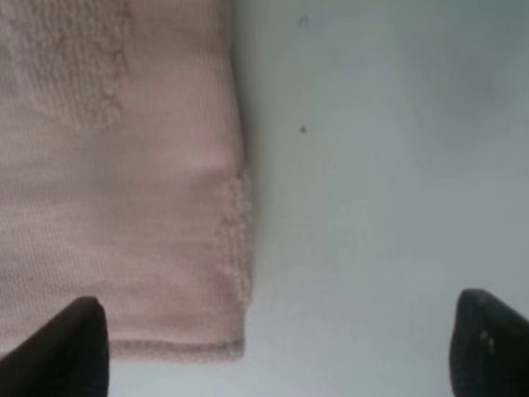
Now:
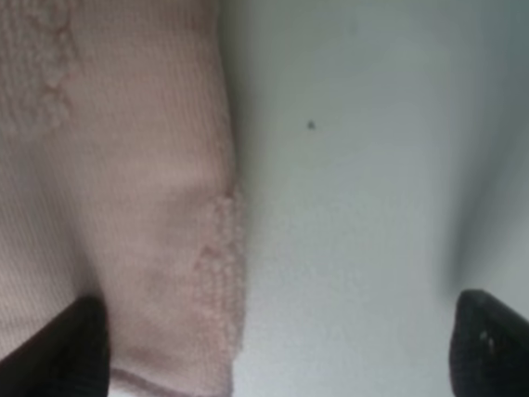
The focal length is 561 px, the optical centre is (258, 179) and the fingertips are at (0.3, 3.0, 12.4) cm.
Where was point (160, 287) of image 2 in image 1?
[188, 254]
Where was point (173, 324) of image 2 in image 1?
[200, 284]
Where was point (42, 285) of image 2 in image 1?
[90, 256]
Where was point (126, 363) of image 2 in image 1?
[153, 331]
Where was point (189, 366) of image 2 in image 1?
[216, 317]
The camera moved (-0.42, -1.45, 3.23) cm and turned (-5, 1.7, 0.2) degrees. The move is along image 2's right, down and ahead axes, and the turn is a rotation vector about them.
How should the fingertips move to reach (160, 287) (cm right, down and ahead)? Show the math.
Match in image 1: (188, 254)
Lens distortion: small
With the camera's turn undone = (188, 254) rotated by (5, -1.7, -0.2) degrees = (172, 205)
Disparity in y = 205 - 287 = -82 px
Pixels from centre = 205 - 179 = 26 px
Depth = (focal length * move down - pixels from centre * move ahead) / disparity = (561 * (-1.45) - 26 * 3.23) / (-82) = (-813.45 - 83.98) / (-82) = -897.43 / (-82) = 10.9 cm
Right of the camera = (x - centre x) * depth / focal length = (160 - 258) * 10.9 / 561 = -1.9 cm
Down from the camera = (y - centre y) * depth / focal length = (287 - 179) * 10.9 / 561 = 2.1 cm
Offset = (right, down, depth) - fingertips = (-1.9, 2.1, 10.9) - (0.3, 3.0, 12.4) = (-2.2, -0.9, -1.5) cm
Is that point where the fingertips would close? maybe
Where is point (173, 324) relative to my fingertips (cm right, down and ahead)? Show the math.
Match in image 1: (200, 284)
Lens distortion: small
With the camera's turn undone = (200, 284) rotated by (5, -1.7, -0.2) degrees = (184, 235)
Disparity in y = 235 - 324 = -89 px
Pixels from centre = 235 - 179 = 56 px
Depth = (focal length * move down - pixels from centre * move ahead) / disparity = (561 * (-1.45) - 56 * 3.23) / (-89) = (-813.45 - 180.88) / (-89) = -994.33 / (-89) = 11.2 cm
Right of the camera = (x - centre x) * depth / focal length = (173 - 258) * 11.2 / 561 = -1.7 cm
Down from the camera = (y - centre y) * depth / focal length = (324 - 179) * 11.2 / 561 = 2.9 cm
Offset = (right, down, depth) - fingertips = (-1.7, 2.9, 11.2) - (0.3, 3.0, 12.4) = (-2.0, -0.1, -1.2) cm
Is that point where the fingertips would close? maybe
